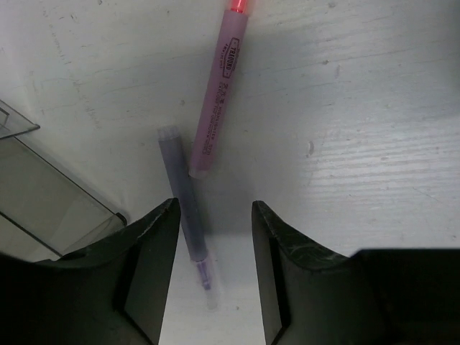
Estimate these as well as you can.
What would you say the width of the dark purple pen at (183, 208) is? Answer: About 0.4 in, judging by the image.
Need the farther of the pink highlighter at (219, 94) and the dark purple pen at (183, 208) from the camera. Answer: The more distant is the dark purple pen.
